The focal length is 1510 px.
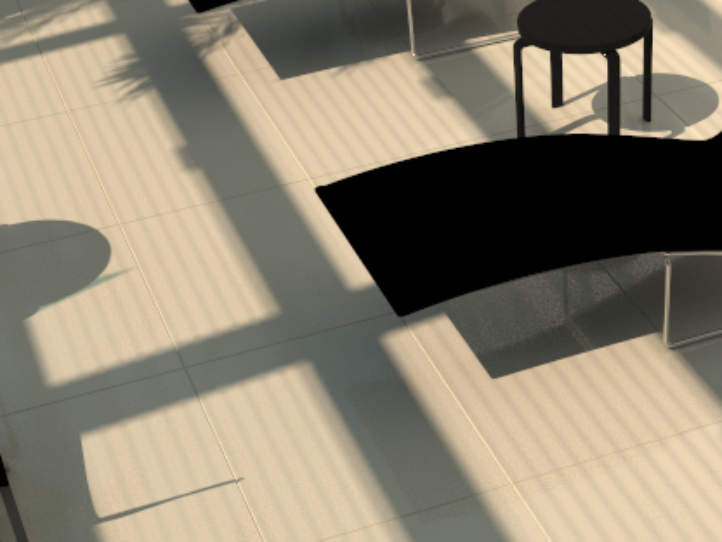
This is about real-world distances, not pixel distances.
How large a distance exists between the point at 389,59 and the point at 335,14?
623 millimetres

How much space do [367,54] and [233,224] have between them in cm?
162

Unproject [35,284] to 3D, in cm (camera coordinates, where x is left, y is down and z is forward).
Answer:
(127, 7, 629)

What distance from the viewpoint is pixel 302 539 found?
15.7 ft

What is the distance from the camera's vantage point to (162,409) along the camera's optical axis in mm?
5485

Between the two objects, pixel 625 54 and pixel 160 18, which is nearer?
pixel 625 54

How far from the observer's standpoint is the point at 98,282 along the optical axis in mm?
6260

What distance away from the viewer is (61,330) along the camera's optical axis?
5.98 meters

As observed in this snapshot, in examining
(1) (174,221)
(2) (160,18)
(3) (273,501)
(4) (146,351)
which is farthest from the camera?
(2) (160,18)

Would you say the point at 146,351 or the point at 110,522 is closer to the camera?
the point at 110,522

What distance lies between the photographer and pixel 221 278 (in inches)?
244

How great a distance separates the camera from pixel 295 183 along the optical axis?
679 cm

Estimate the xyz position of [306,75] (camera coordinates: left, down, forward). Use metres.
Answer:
(0.24, -0.88, 7.67)

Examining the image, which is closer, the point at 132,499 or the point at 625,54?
the point at 132,499

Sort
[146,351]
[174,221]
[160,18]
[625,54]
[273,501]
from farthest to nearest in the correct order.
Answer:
[160,18]
[625,54]
[174,221]
[146,351]
[273,501]

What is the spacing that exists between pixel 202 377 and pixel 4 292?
1070mm

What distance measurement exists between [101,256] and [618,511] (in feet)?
8.59

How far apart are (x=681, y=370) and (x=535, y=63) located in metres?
2.56

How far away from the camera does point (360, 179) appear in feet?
19.0

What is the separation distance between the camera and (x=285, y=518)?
193 inches

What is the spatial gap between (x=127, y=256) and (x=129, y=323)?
1.64 ft

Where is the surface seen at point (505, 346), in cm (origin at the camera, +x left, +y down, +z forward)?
(-52, 26, 559)

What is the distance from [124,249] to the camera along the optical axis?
21.2 feet
